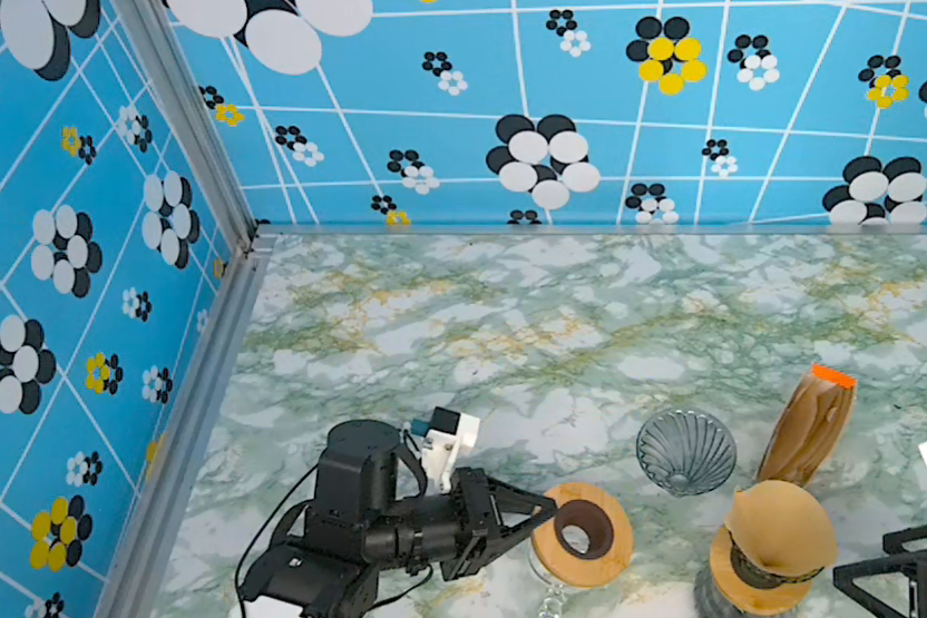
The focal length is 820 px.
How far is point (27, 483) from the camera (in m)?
0.791
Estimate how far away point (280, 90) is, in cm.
108.4
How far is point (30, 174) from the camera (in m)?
0.787
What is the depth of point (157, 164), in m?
1.053
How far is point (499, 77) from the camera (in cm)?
107.3
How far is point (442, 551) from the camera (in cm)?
69.4
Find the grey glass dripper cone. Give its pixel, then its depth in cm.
(682, 451), 95.2 cm
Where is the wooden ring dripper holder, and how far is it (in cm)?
(757, 595), 78.1 cm
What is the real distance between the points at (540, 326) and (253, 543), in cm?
54.2
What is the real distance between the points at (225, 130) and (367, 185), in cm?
20.2
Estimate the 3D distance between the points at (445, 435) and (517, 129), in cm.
53.6
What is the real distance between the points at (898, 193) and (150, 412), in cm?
107.7
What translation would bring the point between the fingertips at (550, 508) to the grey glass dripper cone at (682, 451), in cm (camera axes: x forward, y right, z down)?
18.3, 14.5, -2.0
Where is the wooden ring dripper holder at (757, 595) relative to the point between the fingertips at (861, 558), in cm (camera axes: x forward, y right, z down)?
13.5, -5.4, 7.7
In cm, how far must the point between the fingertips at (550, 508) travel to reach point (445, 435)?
12.0
